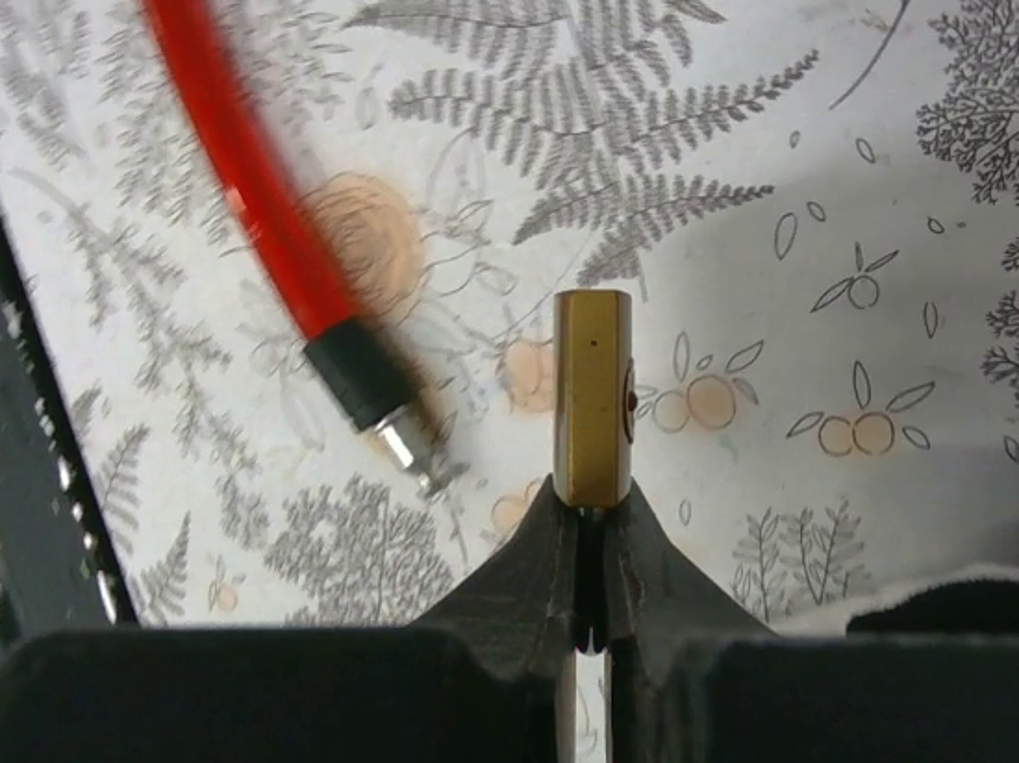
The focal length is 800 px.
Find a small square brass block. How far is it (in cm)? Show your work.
Pixel: (593, 399)
Opposite edges: (593, 508), (596, 290)
Span in pixels = sqrt((596 - 593)**2 + (508 - 290)**2) = 218 px
True span ~ 3.2 cm
Distance from the camera = focal length * true span / span in pixels = 800 * 3.2 / 218 = 11.7 cm
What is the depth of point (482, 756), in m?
0.042
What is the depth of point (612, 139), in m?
0.181
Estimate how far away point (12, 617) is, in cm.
27.0
